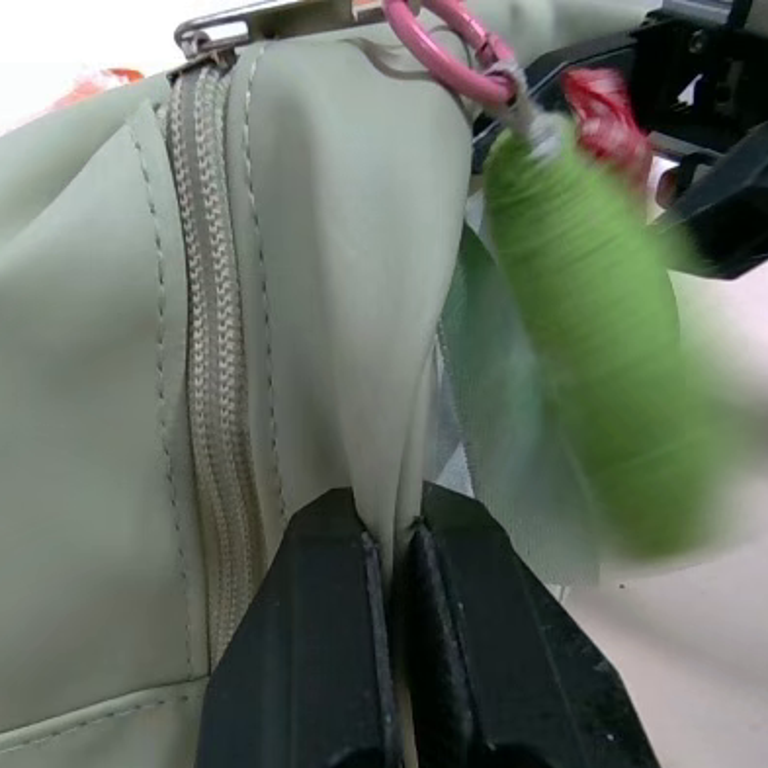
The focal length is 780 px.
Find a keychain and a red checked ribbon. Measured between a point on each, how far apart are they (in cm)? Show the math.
Keychain: pixel (581, 258), depth ≈ 11.2 cm
Red checked ribbon: pixel (612, 137), depth ≈ 11.3 cm
Gap in the image plane ≈ 1.9 cm
Depth gap = 11.3 − 11.2 = 0.1 cm
Distance = √(gap in the image plane² + depth gap²) = √(1.9² + 0.1²) = 1.9 cm
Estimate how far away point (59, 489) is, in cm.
10.7
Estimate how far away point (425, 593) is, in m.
0.073
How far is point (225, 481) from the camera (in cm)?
10.4
